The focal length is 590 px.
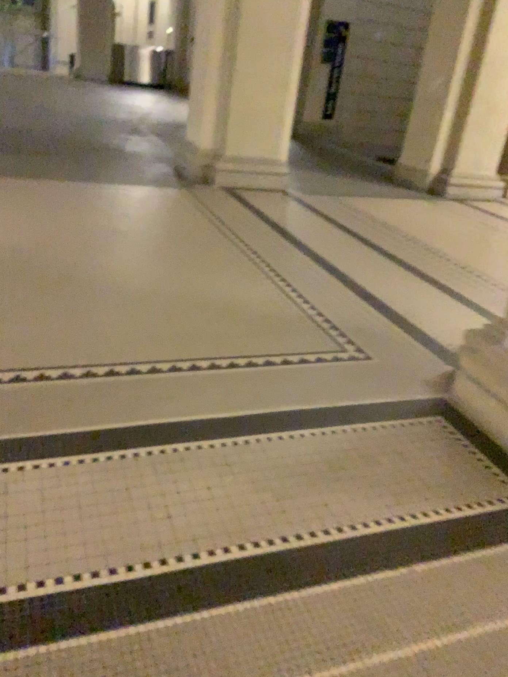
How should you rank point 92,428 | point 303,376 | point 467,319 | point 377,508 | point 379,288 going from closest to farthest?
point 377,508 < point 92,428 < point 303,376 < point 467,319 < point 379,288

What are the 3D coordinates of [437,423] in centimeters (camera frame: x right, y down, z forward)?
(67, 31, 216)

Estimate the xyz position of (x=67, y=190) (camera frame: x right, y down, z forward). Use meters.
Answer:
(-1.46, -1.16, 4.58)

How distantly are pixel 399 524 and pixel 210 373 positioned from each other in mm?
927

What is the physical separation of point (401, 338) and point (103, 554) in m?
1.84

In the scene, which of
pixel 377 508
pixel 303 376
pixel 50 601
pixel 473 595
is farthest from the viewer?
pixel 303 376

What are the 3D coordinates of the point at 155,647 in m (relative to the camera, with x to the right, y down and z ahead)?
(-0.20, 0.63, 1.21)

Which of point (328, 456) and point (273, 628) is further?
point (328, 456)

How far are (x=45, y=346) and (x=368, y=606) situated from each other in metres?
1.52

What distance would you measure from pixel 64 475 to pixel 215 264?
6.63 feet

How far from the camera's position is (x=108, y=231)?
148 inches

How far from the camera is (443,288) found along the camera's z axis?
358 centimetres

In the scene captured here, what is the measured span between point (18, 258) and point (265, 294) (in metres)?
1.32

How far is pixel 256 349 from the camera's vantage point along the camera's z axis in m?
2.50

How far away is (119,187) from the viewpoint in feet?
15.9

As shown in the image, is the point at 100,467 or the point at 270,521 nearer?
the point at 270,521

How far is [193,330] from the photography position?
102 inches

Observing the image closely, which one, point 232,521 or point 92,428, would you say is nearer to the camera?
point 232,521

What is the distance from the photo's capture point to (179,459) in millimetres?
1779

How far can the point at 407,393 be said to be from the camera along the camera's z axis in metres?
2.31

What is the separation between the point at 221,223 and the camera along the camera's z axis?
431 cm

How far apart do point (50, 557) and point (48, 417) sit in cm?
58

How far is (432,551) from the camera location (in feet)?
5.13
